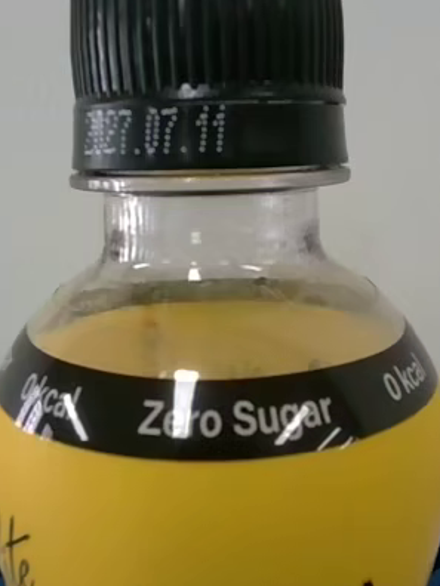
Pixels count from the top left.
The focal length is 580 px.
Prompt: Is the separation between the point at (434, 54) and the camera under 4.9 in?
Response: no

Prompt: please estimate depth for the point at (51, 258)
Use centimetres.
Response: About 29.3 cm.

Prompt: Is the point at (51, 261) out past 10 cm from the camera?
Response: yes

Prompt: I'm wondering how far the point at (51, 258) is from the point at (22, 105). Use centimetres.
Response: My estimate is 7.6 cm.

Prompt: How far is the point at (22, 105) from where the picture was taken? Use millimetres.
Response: 289 mm from the camera.

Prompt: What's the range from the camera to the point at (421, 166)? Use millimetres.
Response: I'd say 265 mm.

